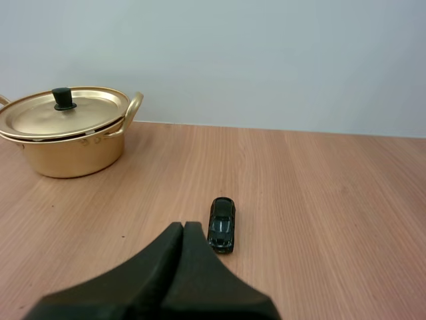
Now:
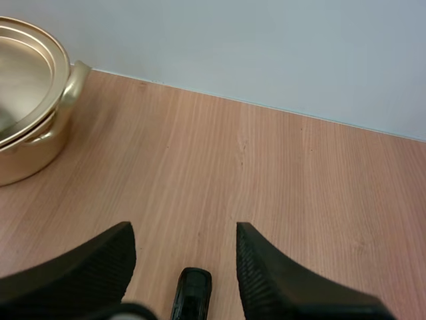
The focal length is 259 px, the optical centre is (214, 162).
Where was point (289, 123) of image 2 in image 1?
[274, 134]
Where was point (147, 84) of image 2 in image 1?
[171, 124]
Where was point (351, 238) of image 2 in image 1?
[335, 186]
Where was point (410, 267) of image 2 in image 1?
[384, 197]
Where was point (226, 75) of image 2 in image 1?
[224, 109]
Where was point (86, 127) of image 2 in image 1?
[133, 147]
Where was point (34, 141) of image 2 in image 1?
[111, 135]
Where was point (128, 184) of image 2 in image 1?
[166, 170]
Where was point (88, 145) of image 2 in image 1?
[136, 155]
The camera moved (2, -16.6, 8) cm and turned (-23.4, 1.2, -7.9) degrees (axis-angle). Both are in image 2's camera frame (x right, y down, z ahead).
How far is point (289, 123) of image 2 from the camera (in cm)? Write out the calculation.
Match in image 1: (274, 134)
Lens distortion: small
Corrected for the turn = (274, 134) rotated by (23.4, -1.2, 7.9) degrees = (288, 26)
Parallax in y = 26 - 123 = -97 px
Pixels from centre = 26 - 162 = -136 px
Depth = (focal length * move down - pixels from centre * move ahead) / parallax = (259 * (-16.6) - (-136) * 8) / (-97) = (-4299.4 - (-1088)) / (-97) = -3211.4 / (-97) = 33.1 cm
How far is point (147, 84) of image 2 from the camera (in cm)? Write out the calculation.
Match in image 1: (171, 124)
Lens distortion: small
Corrected for the turn = (171, 124) rotated by (23.4, -1.2, 7.9) degrees = (172, -6)
Parallax in y = -6 - 84 = -90 px
Pixels from centre = -6 - 162 = -168 px
Depth = (focal length * move down - pixels from centre * move ahead) / parallax = (259 * (-16.6) - (-168) * 8) / (-90) = (-4299.4 - (-1344)) / (-90) = -2955.4 / (-90) = 32.8 cm
